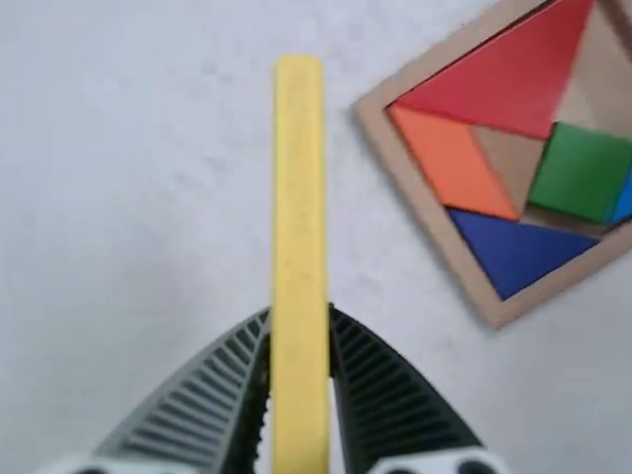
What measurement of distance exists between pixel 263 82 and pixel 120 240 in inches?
4.20

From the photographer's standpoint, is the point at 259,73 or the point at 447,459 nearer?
the point at 447,459

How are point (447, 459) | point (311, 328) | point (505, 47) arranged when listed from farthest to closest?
point (505, 47), point (311, 328), point (447, 459)

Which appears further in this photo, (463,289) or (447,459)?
(463,289)

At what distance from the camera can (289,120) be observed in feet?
0.348

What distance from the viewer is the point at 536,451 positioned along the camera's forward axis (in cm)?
22.2

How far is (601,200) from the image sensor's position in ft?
0.652

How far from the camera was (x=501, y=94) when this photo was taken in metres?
0.201

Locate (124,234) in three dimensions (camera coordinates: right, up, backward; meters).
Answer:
(-0.097, 0.001, -0.235)

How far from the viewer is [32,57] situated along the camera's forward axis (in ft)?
0.769

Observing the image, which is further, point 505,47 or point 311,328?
point 505,47

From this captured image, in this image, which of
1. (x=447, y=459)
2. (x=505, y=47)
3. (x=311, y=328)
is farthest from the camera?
(x=505, y=47)

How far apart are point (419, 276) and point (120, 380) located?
16.2 cm

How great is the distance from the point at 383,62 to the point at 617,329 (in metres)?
0.164

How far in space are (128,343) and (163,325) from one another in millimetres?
21

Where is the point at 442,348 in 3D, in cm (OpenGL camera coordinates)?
(6.2, -5.4, -22.6)

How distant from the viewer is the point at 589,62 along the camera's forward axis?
0.200 metres

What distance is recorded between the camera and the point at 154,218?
23.3 cm

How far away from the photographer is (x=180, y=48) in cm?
22.5

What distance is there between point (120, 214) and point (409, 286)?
5.88 inches

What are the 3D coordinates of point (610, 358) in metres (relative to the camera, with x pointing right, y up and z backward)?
(0.137, -0.056, -0.215)

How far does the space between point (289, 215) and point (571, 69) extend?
0.530 ft

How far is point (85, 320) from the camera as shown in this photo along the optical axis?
0.242m
